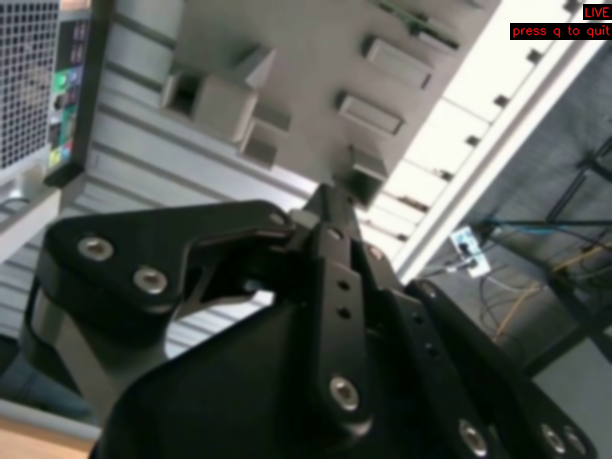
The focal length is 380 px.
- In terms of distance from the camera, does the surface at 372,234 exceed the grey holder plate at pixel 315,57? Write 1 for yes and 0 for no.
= 1
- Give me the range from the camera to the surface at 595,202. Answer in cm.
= 123.3
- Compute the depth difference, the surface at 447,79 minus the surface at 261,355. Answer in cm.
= 23.7
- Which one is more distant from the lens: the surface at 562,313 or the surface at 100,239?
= surface at 562,313
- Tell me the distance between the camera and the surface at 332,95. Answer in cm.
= 32.2
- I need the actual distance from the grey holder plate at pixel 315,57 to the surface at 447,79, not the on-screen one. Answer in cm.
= 11.0
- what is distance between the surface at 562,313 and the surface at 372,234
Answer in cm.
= 149.6
